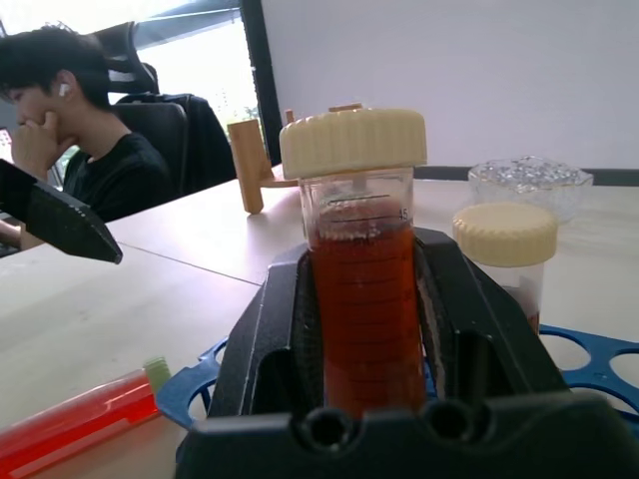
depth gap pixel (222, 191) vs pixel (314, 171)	623 millimeters
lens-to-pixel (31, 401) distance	219 millimeters
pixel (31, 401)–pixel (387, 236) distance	240 millimeters
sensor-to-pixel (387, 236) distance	84 millimeters
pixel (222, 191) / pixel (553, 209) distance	510 millimeters
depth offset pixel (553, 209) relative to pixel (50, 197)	212 millimeters
